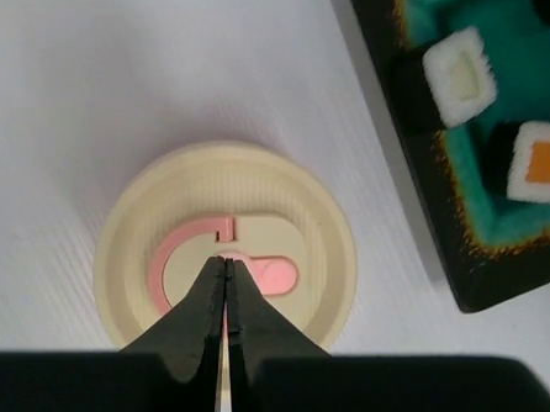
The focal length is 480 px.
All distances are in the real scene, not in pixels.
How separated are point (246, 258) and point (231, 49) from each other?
11.3 centimetres

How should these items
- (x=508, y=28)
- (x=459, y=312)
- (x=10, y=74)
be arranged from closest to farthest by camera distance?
(x=10, y=74)
(x=508, y=28)
(x=459, y=312)

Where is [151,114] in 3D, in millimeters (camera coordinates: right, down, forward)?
(-65, -48, 247)

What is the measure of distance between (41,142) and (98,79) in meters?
0.044

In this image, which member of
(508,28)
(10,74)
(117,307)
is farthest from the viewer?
(508,28)

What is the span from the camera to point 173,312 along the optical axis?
9.8 centimetres

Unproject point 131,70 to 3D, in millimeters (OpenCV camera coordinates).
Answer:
(-74, -69, 242)

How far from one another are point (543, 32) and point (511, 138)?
63mm

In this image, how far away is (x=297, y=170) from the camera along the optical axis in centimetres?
20.5

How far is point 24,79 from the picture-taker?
9.17 inches

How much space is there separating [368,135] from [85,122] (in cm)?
15.2

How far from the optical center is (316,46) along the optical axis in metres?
0.257

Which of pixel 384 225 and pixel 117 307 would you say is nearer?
pixel 117 307

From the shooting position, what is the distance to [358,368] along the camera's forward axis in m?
0.034

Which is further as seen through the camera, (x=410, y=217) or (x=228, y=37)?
(x=410, y=217)

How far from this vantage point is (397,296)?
292 millimetres

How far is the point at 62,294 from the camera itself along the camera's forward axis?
0.255 meters

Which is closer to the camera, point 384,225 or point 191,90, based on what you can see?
point 191,90

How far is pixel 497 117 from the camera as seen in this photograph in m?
0.273

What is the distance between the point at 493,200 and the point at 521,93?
0.060 meters

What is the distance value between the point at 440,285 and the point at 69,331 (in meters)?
0.218

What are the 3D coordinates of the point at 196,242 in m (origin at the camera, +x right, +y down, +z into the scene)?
(-0.033, 0.015, 0.201)

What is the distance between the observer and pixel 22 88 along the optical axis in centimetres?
23.3
